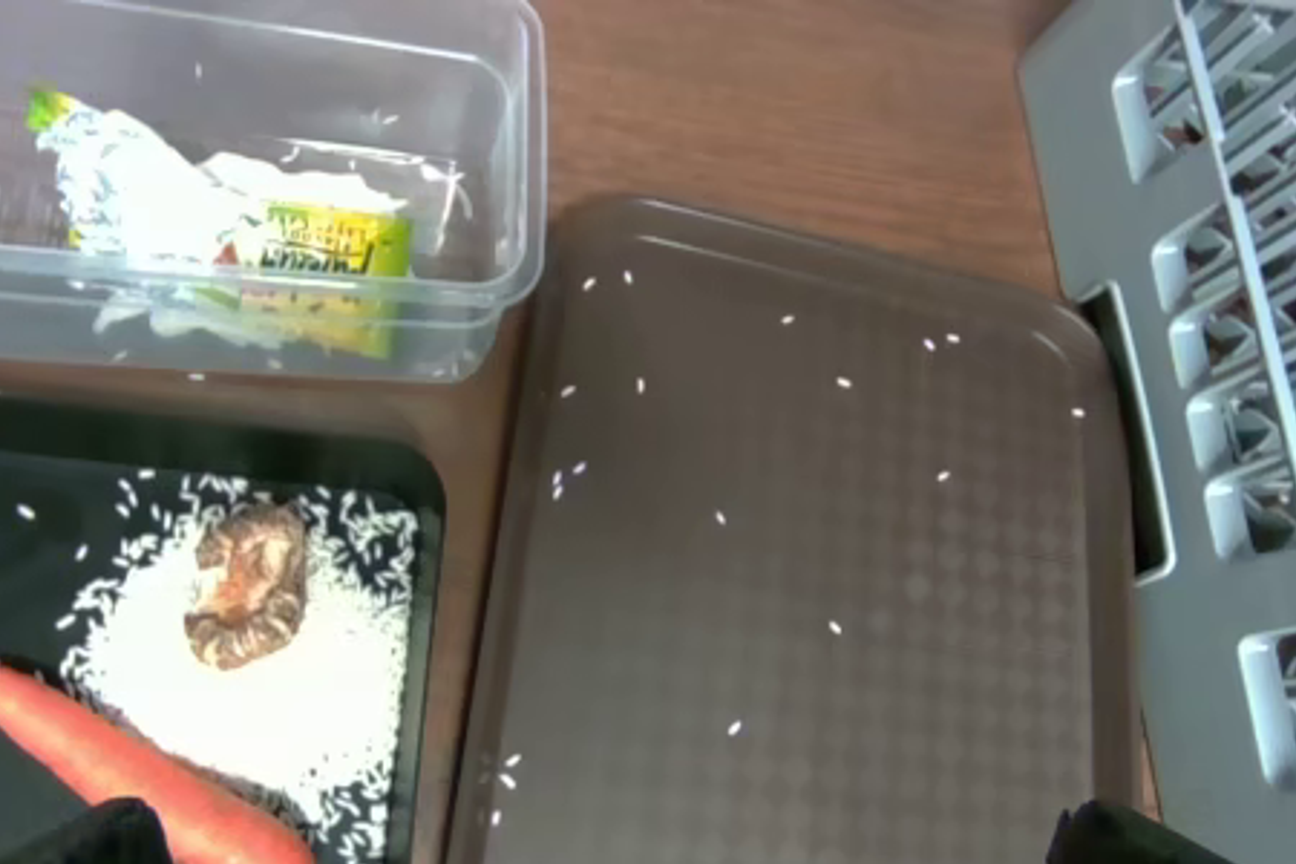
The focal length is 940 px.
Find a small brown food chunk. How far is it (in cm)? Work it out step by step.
Location: (243, 620)
Opposite edges: (242, 664), (248, 509)
Apparent size = sqrt((248 - 242)^2 + (664 - 509)^2) = 155 px
True size: about 5.8 cm
Distance from the camera = focal length * true size / apparent size = 940 * 5.8 / 155 = 35.2 cm
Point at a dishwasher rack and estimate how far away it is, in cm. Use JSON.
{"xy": [1265, 131], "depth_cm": 44.7}
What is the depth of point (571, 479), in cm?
40.4
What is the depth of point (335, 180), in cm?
39.3
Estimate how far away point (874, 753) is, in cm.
40.3
